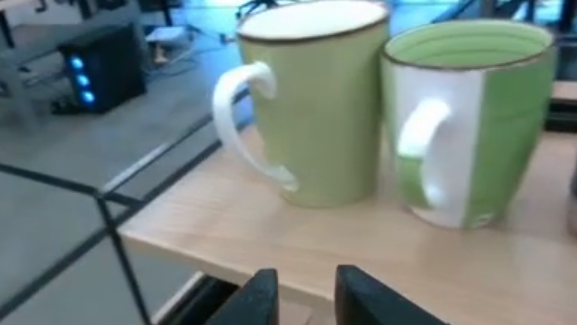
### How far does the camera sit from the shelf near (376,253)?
I'd estimate 11.2 inches.

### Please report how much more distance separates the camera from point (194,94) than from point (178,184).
My estimate is 122.5 inches.

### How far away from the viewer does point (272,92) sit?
11.4 inches or so.

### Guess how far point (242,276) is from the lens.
Depth: 11.2 inches.

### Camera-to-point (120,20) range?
Somewhere near 140.3 inches.

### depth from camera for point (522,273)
Depth: 10.2 inches.

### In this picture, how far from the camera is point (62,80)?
It's roughly 137.7 inches from the lens.

